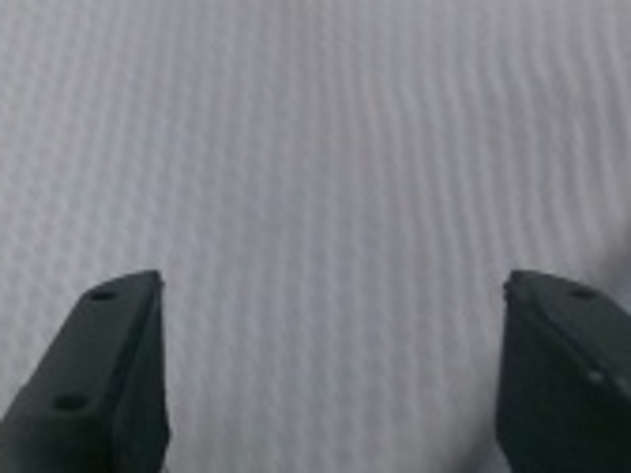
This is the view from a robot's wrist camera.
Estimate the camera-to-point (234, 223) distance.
Approximately 5.8 inches
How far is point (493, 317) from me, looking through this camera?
Approximately 5.2 inches
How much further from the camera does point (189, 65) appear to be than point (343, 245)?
Approximately 1.2 inches
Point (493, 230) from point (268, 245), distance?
Approximately 1.5 inches
